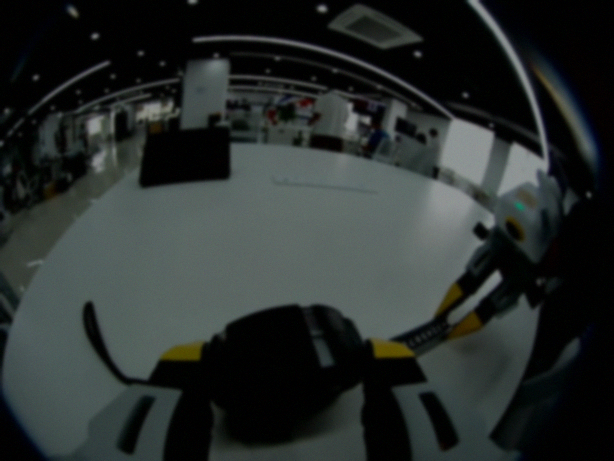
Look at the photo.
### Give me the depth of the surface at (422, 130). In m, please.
about 4.564 m

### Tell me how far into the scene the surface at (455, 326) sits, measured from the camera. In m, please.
about 0.168 m

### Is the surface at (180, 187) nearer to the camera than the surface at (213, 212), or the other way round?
the surface at (213, 212)

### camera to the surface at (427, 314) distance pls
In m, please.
about 0.198 m

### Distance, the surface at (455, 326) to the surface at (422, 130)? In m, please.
about 6.662 m

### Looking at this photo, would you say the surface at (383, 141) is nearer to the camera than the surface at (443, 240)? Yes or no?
no

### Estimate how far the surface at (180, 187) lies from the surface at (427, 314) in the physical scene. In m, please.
about 0.484 m

